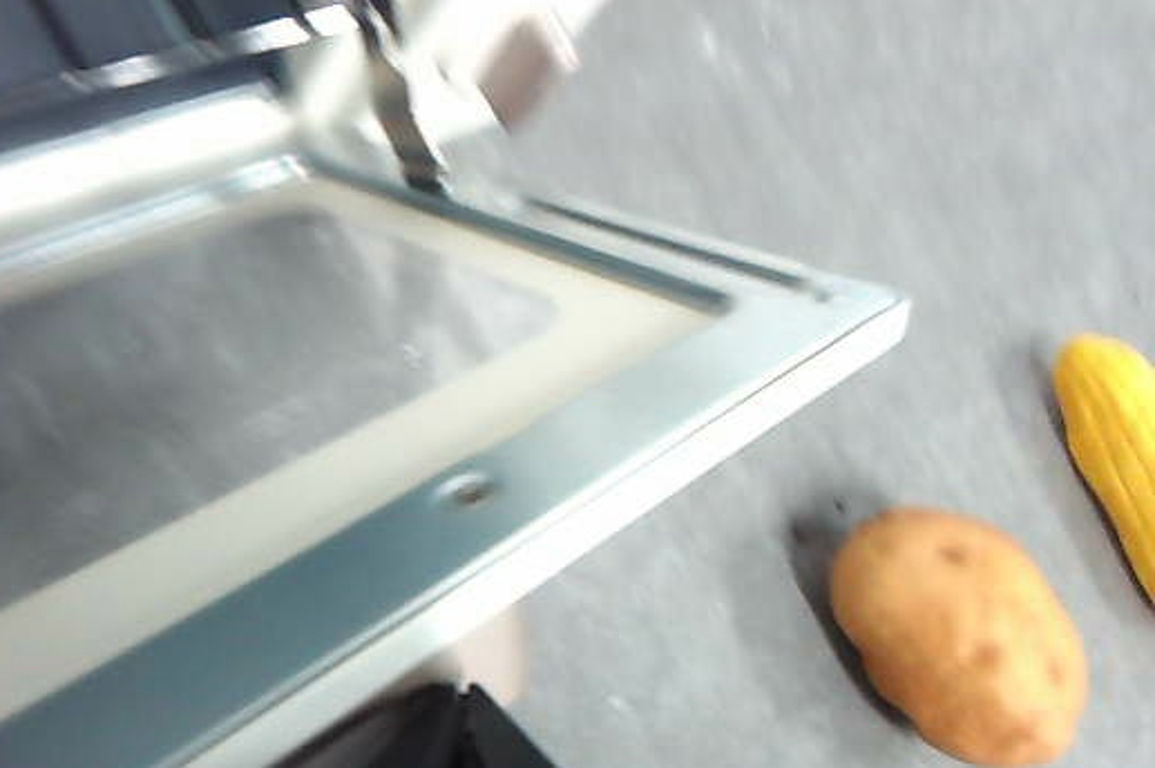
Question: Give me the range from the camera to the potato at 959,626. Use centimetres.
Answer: 31.5 cm.

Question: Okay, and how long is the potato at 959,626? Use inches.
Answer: Roughly 3.6 in at its longest.

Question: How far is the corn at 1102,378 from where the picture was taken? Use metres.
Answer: It's 0.421 m away.

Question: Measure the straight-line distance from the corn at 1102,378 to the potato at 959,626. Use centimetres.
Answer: About 17.8 cm, straight-line.

